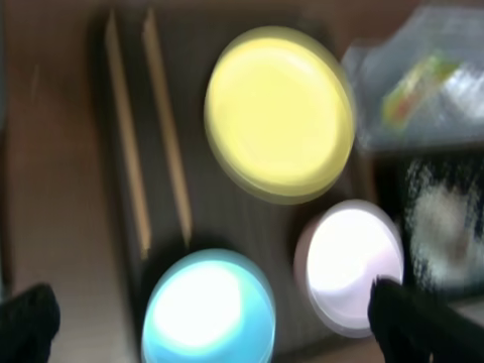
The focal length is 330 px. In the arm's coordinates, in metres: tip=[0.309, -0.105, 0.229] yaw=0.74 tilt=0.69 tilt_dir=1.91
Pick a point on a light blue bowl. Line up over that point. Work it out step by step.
Light blue bowl: at (209, 324)
Going straight down, the gripper lands at: (130, 256)
Offset right in the image: about 0.079 m
Offset up in the image: about -0.066 m
Image right, in the arm's axes = (cos(yaw), sin(yaw)) = (cos(0.74), sin(0.74)) = (0.738, 0.674)
Image up, in the arm's axes = (-sin(yaw), cos(yaw)) = (-0.674, 0.738)
Move = offset right * image right + offset up * image up = 0.079 * (0.738, 0.674) + (-0.066) * (-0.674, 0.738) = (0.103, 0.005) m
New position = tip + move = (0.309, -0.105) + (0.103, 0.005) = (0.412, -0.100) m
Distance to move = sqrt(0.103^2 + 0.005^2) = 0.103 m
Lined up before the move (within 0.02 m)? 0.103 >= 0.02, so no
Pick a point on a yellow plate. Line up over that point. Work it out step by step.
Yellow plate: at (278, 109)
Going straight down, the gripper lands at: (130, 256)
Offset right in the image: about 0.164 m
Offset up in the image: about 0.170 m
Image right, in the arm's axes = (cos(yaw), sin(yaw)) = (cos(0.74), sin(0.74)) = (0.738, 0.674)
Image up, in the arm's axes = (-sin(yaw), cos(yaw)) = (-0.674, 0.738)
Move = offset right * image right + offset up * image up = 0.164 * (0.738, 0.674) + 0.170 * (-0.674, 0.738) = (0.006, 0.236) m
New position = tip + move = (0.309, -0.105) + (0.006, 0.236) = (0.315, 0.131) m
Distance to move = sqrt(0.006^2 + 0.236^2) = 0.236 m
Lined up before the move (within 0.02 m)? 0.236 >= 0.02, so no
